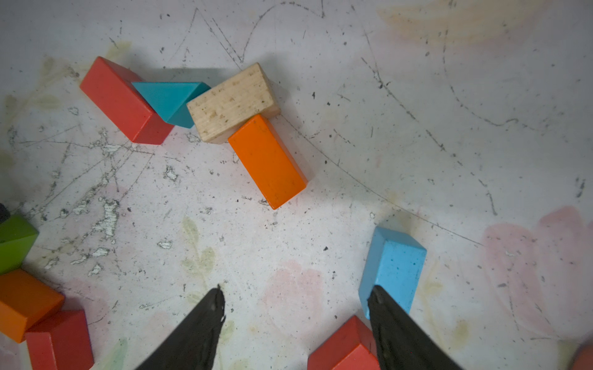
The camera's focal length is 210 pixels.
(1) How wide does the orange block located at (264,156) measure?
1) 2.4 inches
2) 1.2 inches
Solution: 2)
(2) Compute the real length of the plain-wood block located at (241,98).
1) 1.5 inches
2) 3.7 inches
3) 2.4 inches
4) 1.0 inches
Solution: 3)
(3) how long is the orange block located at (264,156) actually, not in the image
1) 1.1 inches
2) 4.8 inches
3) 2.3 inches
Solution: 3)
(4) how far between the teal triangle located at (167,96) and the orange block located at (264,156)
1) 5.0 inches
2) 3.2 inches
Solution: 2)
